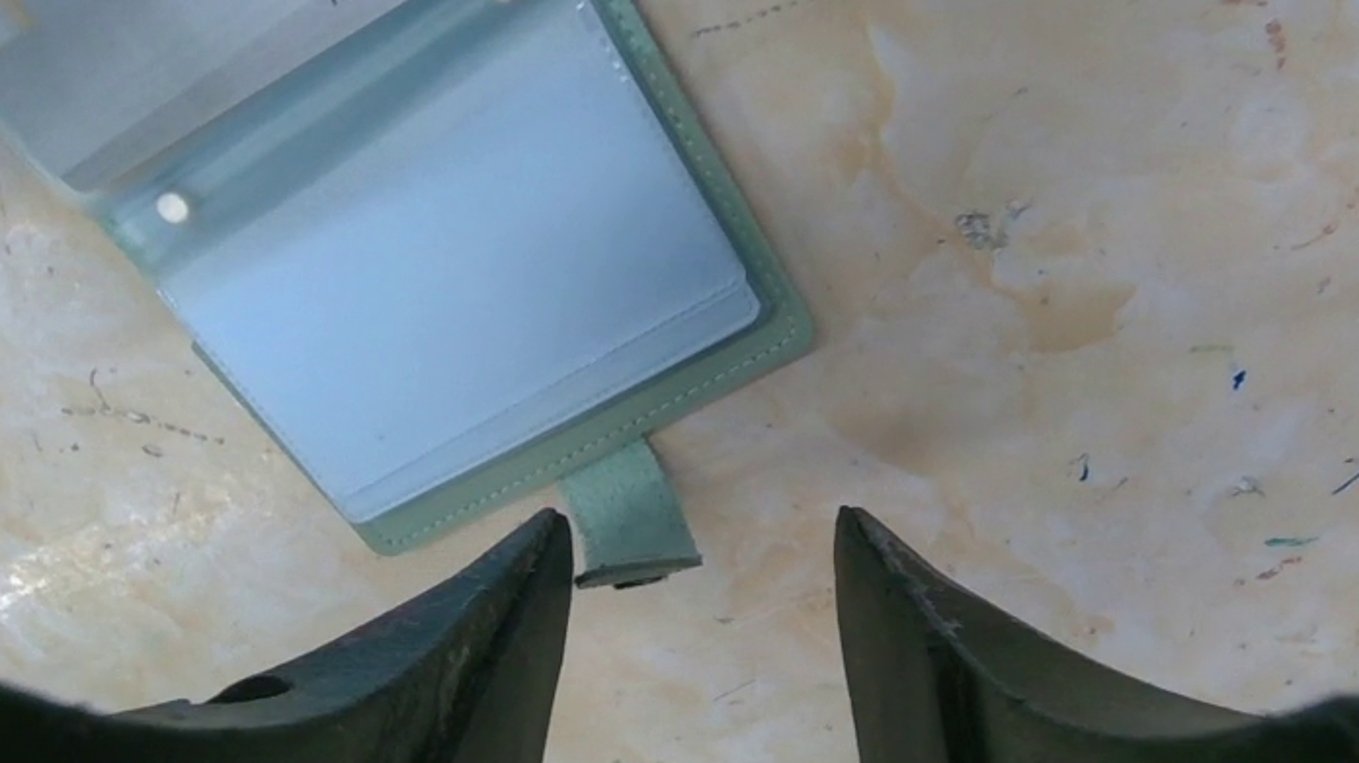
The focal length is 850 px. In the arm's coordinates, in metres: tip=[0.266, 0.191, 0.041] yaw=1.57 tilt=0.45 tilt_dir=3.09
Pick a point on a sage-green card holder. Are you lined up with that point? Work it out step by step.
Sage-green card holder: at (411, 190)
Where the gripper would land: (702, 451)
Gap right in the picture: about -0.049 m
Gap up in the picture: about 0.054 m
Picture right, in the arm's axes = (cos(yaw), sin(yaw)) = (cos(1.57), sin(1.57)) = (0.001, 1.000)
Picture up, in the arm's axes = (-sin(yaw), cos(yaw)) = (-1.000, 0.001)
Move = gap right * picture right + gap up * picture up = -0.049 * (0.001, 1.000) + 0.054 * (-1.000, 0.001) = (-0.054, -0.049) m
Goal = tip + move = (0.266, 0.191) + (-0.054, -0.049) = (0.212, 0.142) m
Distance to move = sqrt((-0.054)^2 + (-0.049)^2) = 0.073 m
Lined up (within 0.02 m)? 0.073 >= 0.02, so no
